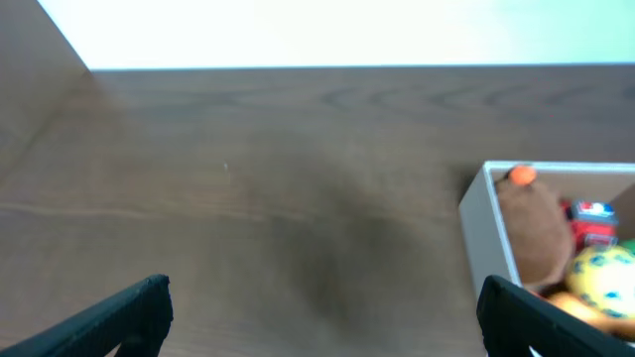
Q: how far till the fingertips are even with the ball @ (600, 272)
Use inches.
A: 6.0 inches
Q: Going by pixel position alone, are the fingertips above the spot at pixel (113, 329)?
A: yes
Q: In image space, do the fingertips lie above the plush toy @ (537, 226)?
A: no
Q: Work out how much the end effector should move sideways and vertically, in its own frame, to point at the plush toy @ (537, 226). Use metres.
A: 0.218 metres to the right, 0.111 metres down
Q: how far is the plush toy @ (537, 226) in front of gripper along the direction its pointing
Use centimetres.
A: 19.6 centimetres
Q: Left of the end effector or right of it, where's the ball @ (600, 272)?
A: right
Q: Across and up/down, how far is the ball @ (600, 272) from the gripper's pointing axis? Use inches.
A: 10.0 inches to the right, 5.1 inches down
